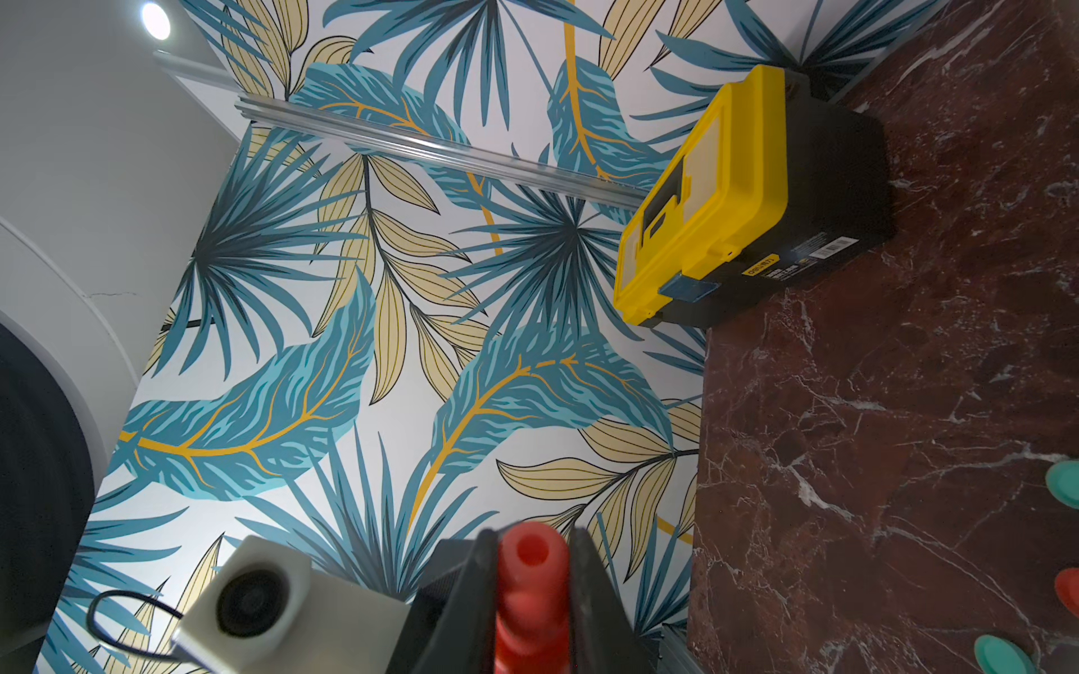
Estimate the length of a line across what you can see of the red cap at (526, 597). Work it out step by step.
Real size: about 1.3 cm
Endpoints: (499, 597), (567, 597)
Size in the image = 567 - 499 = 68 px
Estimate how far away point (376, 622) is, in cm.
15.5
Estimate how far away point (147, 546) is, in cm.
57.6
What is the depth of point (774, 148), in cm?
36.0
